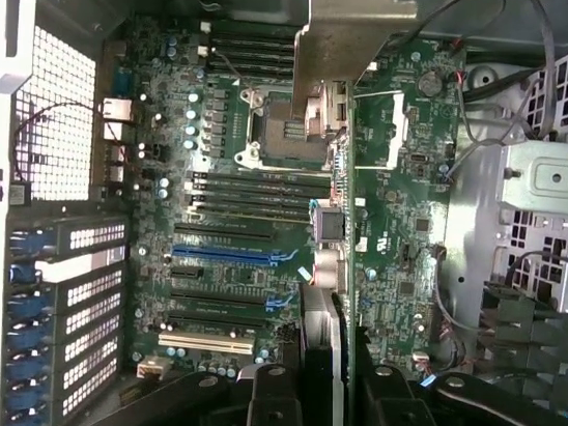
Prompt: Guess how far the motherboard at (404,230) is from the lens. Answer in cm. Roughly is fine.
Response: Approximately 36 centimeters.

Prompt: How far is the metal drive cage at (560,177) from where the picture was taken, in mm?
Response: Approximately 277 millimeters.

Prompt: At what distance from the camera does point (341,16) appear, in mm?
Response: Approximately 94 millimeters.

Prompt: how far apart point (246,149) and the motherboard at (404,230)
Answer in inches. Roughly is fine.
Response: Approximately 6 inches.

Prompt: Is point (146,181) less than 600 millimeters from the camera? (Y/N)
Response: Y.

